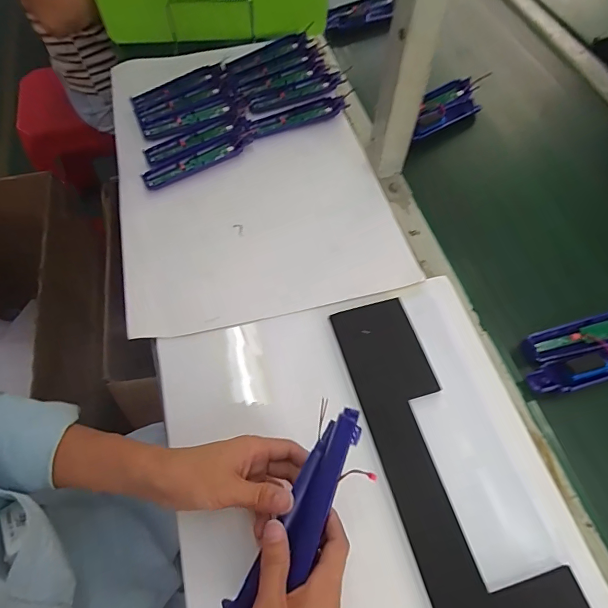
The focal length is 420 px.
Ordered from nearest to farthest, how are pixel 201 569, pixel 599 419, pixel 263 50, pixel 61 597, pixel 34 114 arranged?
1. pixel 61 597
2. pixel 201 569
3. pixel 263 50
4. pixel 599 419
5. pixel 34 114

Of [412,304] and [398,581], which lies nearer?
[398,581]

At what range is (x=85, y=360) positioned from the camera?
30.26 inches

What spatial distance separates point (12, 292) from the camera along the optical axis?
1.16m

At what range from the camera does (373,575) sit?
0.41 meters

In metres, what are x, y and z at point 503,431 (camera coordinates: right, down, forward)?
(0.216, 0.138, 0.463)

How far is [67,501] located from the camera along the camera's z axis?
47.4 centimetres

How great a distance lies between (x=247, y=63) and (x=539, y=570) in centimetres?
80.1

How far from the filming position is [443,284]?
533mm

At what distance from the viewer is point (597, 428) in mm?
883

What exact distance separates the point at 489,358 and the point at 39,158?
124.0cm

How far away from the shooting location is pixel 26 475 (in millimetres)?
359

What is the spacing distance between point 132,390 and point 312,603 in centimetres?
57.1

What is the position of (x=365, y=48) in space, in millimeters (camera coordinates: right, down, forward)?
(124, -516, 833)

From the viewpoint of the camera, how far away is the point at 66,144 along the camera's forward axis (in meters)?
1.10

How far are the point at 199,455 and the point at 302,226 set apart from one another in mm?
324

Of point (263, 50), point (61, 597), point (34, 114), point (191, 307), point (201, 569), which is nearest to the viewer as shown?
point (61, 597)

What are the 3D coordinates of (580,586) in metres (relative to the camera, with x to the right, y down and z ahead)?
(0.247, 0.253, 0.386)

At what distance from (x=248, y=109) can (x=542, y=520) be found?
0.66m

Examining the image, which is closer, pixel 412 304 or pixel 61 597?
pixel 61 597

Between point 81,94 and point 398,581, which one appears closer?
point 398,581

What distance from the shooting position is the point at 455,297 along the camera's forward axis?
52.2 cm

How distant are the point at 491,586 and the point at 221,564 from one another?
9.71 inches
